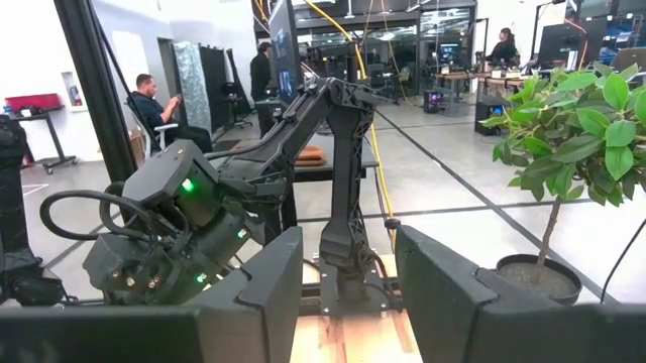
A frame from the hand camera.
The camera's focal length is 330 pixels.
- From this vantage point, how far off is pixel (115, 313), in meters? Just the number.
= 0.03
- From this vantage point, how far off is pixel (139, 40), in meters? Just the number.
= 4.95
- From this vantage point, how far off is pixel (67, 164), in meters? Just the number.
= 5.01
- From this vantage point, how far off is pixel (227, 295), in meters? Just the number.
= 0.06
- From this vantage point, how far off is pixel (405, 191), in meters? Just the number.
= 3.31
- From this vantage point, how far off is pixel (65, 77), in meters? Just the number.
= 4.72
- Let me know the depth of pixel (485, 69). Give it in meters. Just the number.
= 5.34
